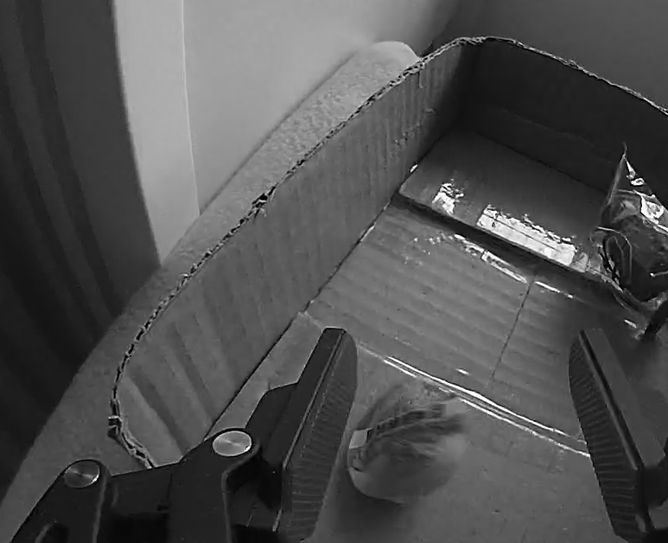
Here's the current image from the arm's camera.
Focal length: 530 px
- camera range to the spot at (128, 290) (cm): 26.0
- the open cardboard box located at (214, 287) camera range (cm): 15.2
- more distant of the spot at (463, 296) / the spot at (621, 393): spot at (463, 296)
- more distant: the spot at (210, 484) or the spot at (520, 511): spot at (520, 511)
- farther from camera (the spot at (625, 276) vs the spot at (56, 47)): spot at (625, 276)
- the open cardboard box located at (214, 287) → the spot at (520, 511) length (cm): 12.2
